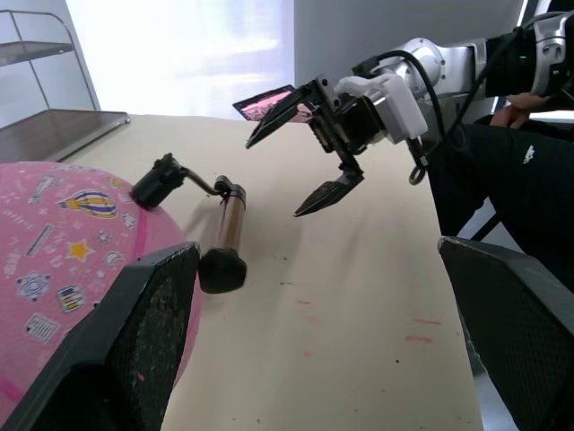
**Which object has the greater depth, pixel x=274, y=258 or pixel x=151, y=317?**
pixel x=274, y=258

**Depth to pixel x=472, y=278, please.**
8.7 centimeters

**which one closer to camera, pixel x=473, y=69 or pixel x=479, y=353?**
pixel x=479, y=353

**I need to know which is nearer the camera, pixel x=264, y=286 or pixel x=373, y=333.**
pixel x=373, y=333

**Distance of pixel x=274, y=258 relative to pixel x=264, y=286?**
4.3 centimeters

**what's the real distance pixel x=473, y=69 to pixel x=472, y=278**
32.6 centimeters

